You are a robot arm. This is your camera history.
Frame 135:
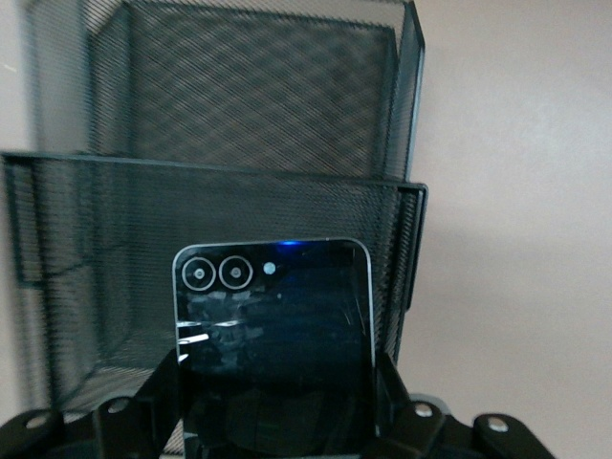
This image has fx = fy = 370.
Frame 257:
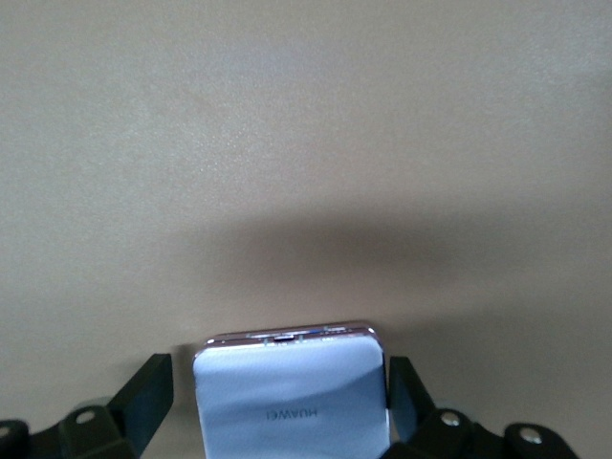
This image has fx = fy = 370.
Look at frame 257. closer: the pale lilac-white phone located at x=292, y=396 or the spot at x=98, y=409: The spot at x=98, y=409.
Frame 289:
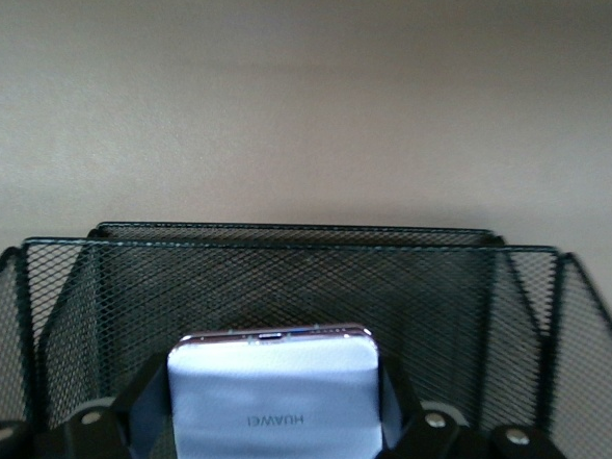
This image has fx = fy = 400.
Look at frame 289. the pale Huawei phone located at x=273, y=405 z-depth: 140 mm.
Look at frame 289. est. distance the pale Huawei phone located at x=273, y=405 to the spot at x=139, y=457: 44 mm.
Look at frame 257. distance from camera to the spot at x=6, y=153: 148 mm.
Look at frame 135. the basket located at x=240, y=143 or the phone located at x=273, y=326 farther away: The basket.
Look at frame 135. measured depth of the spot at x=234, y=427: 144 mm.
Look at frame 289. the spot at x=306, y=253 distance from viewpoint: 246 mm.
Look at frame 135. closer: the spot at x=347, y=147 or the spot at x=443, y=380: The spot at x=347, y=147.
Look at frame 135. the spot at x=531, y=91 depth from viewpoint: 356 mm.
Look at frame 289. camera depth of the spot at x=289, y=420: 141 mm.
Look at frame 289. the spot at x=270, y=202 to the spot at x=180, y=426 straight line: 136 mm.
